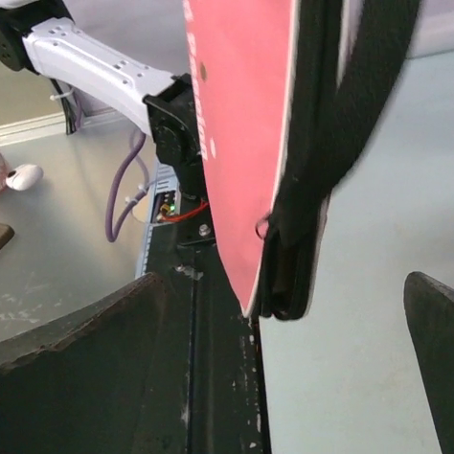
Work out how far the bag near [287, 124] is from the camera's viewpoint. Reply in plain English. Depth: 16.1 cm.
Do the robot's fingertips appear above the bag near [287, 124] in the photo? No.
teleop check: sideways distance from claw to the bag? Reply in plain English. Should be 0.2 cm to the right.
